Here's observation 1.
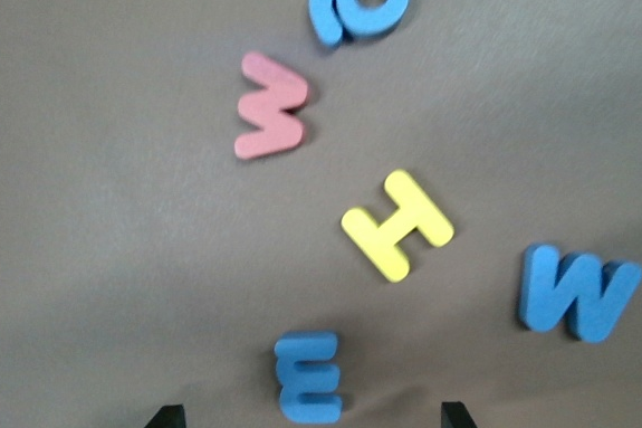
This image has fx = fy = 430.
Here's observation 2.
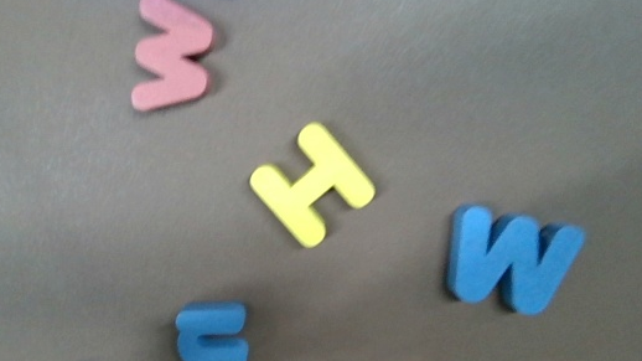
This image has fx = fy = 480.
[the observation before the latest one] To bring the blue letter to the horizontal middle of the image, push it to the left.
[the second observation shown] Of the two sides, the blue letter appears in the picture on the right.
